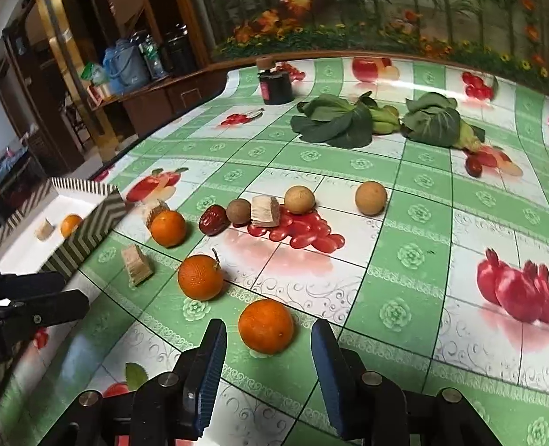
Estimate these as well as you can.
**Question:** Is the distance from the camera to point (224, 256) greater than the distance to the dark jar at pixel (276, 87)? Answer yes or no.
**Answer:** No.

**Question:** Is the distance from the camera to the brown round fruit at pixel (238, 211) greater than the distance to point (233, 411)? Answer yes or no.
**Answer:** Yes.

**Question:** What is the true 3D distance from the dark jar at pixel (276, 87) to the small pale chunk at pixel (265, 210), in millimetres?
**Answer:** Approx. 327 millimetres.

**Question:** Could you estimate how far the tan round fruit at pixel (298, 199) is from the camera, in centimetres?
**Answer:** Approx. 21.5 centimetres.

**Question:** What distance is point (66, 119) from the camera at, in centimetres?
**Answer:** Approx. 308.3 centimetres.

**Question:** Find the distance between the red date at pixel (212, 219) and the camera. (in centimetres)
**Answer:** Approx. 22.3 centimetres.

